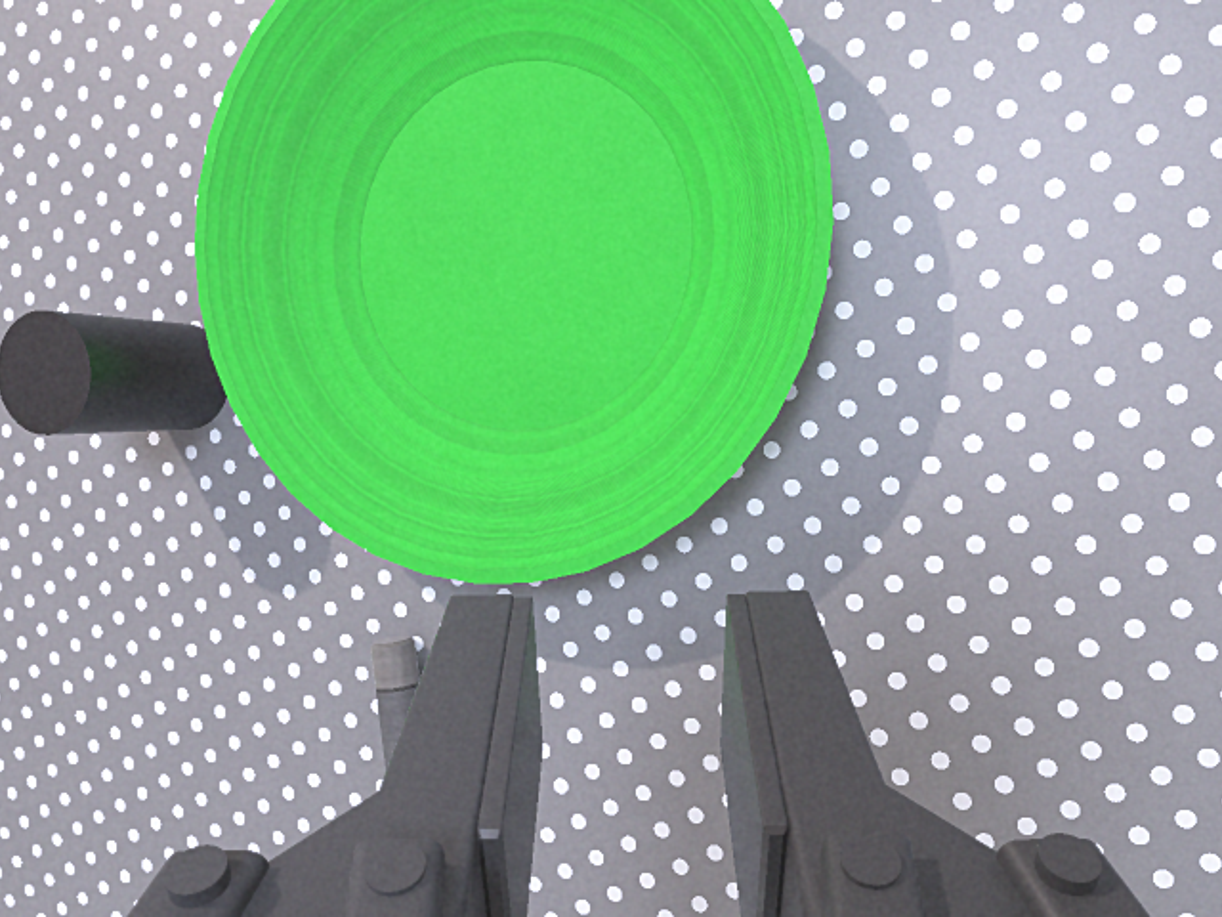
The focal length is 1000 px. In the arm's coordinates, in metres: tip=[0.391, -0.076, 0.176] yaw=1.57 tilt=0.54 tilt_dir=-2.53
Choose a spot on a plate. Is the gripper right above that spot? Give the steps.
Plate: pixel (512, 266)
Going straight down, the gripper lands at: (795, 540)
Gap right in the image ≈ -0.067 m
Gap up in the image ≈ 0.064 m
Image right, in the arm's axes = (cos(yaw), sin(yaw)) = (cos(1.57), sin(1.57)) = (0.001, 1.000)
Image up, in the arm's axes = (-sin(yaw), cos(yaw)) = (-1.000, 0.001)
Move = gap right × image right + gap up × image up = -0.067 × (0.001, 1.000) + 0.064 × (-1.000, 0.001) = (-0.064, -0.067) m
Goal = tip + move = (0.391, -0.076) + (-0.064, -0.067) = (0.327, -0.143) m
Distance to move = √((-0.064)² + (-0.067)²) = 0.093 m
Lined up (within 0.02 m)? 0.093 ≥ 0.02, so no
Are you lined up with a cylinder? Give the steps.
Cylinder: pixel (105, 375)
Going straight down, the gripper lands at: (795, 540)
Gap right in the image ≈ -0.155 m
Gap up in the image ≈ 0.039 m
Image right, in the arm's axes = (cos(yaw), sin(yaw)) = (cos(1.57), sin(1.57)) = (0.001, 1.000)
Image up, in the arm's axes = (-sin(yaw), cos(yaw)) = (-1.000, 0.001)
Move = gap right × image right + gap up × image up = -0.155 × (0.001, 1.000) + 0.039 × (-1.000, 0.001) = (-0.039, -0.155) m
Goal = tip + move = (0.391, -0.076) + (-0.039, -0.155) = (0.352, -0.231) m
Distance to move = √((-0.039)² + (-0.155)²) = 0.160 m
Lined up (within 0.02 m)? 0.160 ≥ 0.02, so no
